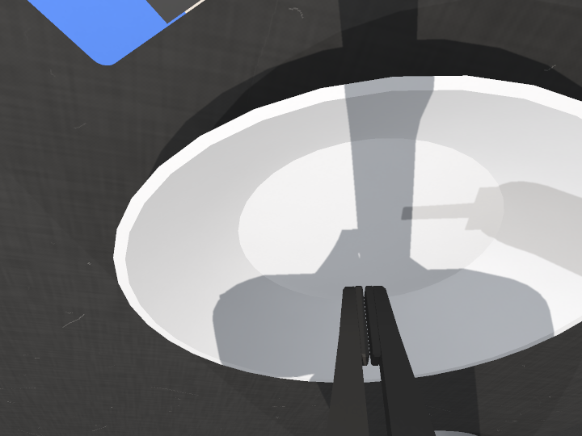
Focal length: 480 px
Question: The spot at (234, 38) is to the right of the end effector, true?
A. No
B. Yes
Answer: A

Question: Does reaching the spot at (64, 321) mean moving the hand left or right?
A. left
B. right
Answer: A

Question: how far left-right is the plate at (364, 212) relative to the hand
Answer: 3 millimeters to the right

